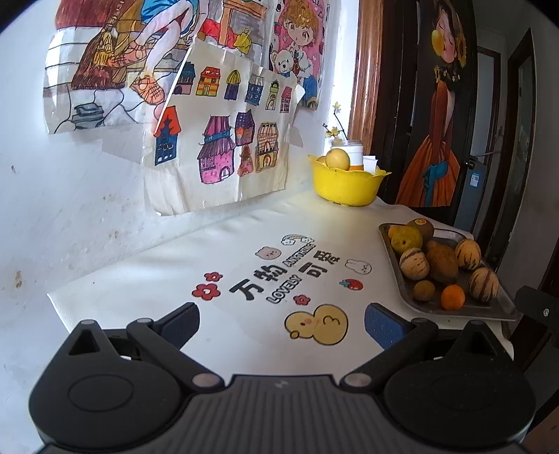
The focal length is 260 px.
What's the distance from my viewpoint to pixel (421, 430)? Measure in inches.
1.5 inches
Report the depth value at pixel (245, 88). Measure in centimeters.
38.6 centimeters
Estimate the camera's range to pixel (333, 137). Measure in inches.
25.4 inches
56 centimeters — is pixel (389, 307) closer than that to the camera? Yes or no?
yes
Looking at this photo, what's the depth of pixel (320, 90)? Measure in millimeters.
627 millimeters
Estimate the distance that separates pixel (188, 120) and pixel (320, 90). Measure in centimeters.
45.9 centimeters
